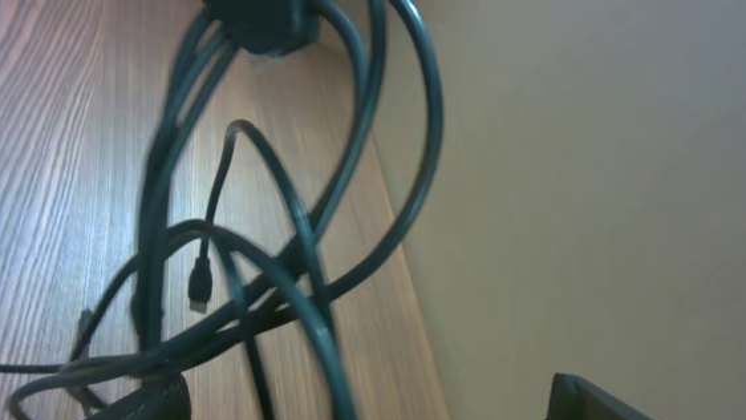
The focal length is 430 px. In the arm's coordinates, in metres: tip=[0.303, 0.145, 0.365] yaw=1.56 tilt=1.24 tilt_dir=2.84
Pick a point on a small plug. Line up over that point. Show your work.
Small plug: at (199, 303)
Spot straight below the gripper: below the picture
Offset right in the picture ≈ 0.053 m
Offset up in the picture ≈ 0.223 m
Picture right, in the arm's axes = (cos(yaw), sin(yaw)) = (cos(1.56), sin(1.56)) = (0.011, 1.000)
Picture up, in the arm's axes = (-sin(yaw), cos(yaw)) = (-1.000, 0.011)
Move = offset right · picture right + offset up · picture up = 0.053 · (0.011, 1.000) + 0.223 · (-1.000, 0.011) = (-0.222, 0.055) m
Target = tip + move = (0.303, 0.145) + (-0.222, 0.055) = (0.081, 0.200) m
Length of the move = √((-0.222)² + 0.055²) = 0.229 m
Already lined up (within 0.02 m)? 0.229 ≥ 0.02, so no
